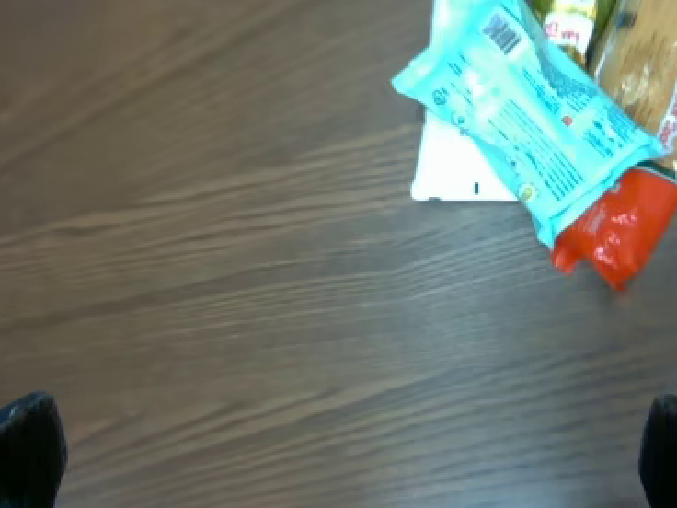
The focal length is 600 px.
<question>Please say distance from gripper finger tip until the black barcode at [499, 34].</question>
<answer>~27 cm</answer>
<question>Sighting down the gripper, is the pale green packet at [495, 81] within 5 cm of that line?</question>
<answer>no</answer>
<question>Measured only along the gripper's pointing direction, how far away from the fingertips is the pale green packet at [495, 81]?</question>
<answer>~25 cm</answer>
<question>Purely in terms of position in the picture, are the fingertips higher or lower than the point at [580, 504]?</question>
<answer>higher</answer>
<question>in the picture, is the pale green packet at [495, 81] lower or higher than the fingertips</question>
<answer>higher</answer>
